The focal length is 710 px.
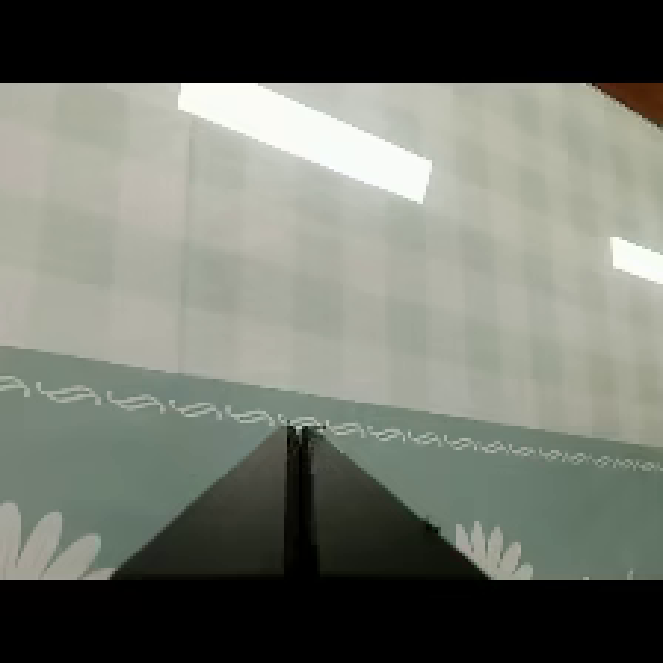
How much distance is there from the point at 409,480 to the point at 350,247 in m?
0.160

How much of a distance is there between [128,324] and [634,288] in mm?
516

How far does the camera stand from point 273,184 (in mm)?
450

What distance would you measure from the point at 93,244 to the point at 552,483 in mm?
384

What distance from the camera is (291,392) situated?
1.392ft

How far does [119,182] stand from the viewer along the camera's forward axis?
38.6cm

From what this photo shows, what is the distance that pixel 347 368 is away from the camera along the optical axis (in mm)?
454

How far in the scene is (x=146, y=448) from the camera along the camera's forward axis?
363 mm

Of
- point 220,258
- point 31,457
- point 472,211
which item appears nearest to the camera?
point 31,457

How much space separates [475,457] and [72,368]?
288 millimetres

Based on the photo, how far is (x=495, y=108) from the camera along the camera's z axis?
61.0cm

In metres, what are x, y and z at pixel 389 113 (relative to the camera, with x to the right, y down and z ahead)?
(0.060, -0.170, 0.528)

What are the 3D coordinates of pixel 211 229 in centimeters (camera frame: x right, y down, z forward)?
(-5.7, -6.6, 41.5)

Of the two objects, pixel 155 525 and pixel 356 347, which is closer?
pixel 155 525

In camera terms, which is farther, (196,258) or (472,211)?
(472,211)

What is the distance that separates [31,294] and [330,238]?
198 millimetres

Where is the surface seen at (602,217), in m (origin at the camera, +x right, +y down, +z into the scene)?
(0.280, -0.120, 0.679)

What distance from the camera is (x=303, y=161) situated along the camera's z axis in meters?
0.469

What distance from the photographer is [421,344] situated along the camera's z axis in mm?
498

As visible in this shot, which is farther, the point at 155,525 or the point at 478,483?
the point at 478,483

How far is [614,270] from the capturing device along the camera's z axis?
0.671 meters

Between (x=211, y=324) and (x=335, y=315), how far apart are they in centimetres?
9.2

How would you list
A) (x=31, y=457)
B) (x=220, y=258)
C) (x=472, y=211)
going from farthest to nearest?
(x=472, y=211)
(x=220, y=258)
(x=31, y=457)
